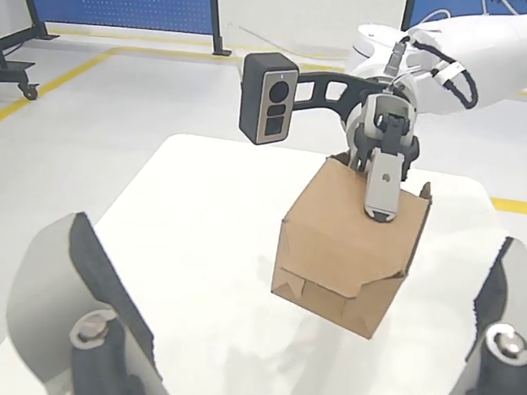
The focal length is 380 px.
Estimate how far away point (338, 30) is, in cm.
290.2
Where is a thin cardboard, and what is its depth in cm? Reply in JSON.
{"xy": [341, 265], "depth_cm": 22.5}
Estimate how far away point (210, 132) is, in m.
2.026
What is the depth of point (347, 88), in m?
0.340
